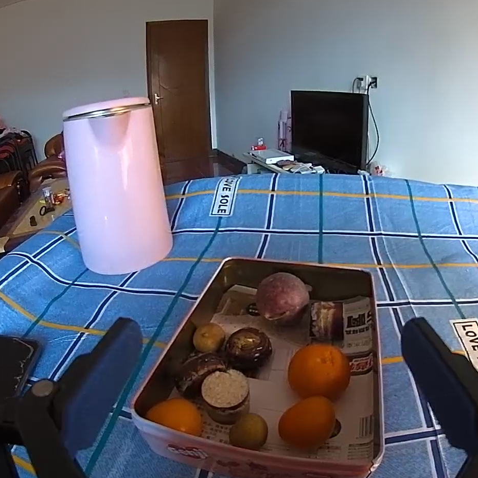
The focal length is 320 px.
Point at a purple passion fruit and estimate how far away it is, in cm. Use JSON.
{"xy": [282, 294], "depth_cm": 26.8}
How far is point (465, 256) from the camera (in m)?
0.391
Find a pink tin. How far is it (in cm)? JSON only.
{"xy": [248, 460], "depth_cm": 13.6}
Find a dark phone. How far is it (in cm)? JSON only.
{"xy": [14, 363], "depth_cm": 20.2}
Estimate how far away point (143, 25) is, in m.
3.315
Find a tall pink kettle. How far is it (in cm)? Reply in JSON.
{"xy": [114, 188], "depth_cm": 33.8}
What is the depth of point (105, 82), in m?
3.363
